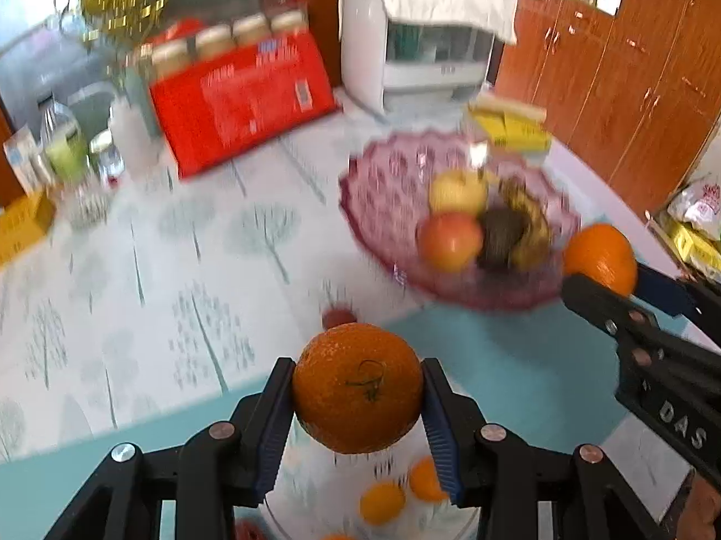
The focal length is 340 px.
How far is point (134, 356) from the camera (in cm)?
29.4
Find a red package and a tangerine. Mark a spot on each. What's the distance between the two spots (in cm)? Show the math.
Red package: at (227, 103), depth: about 40.6 cm
Tangerine: at (358, 374), depth: about 9.6 cm
Difference in the image plane: about 33.0 cm
Depth difference = 40.6 - 9.6 = 31.0 cm
Straight-line distance = sqrt(difference in the image plane^2 + depth difference^2) = sqrt(33.0^2 + 31.0^2) = 45.3 cm
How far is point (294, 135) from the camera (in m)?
0.514
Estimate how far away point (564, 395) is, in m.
0.281
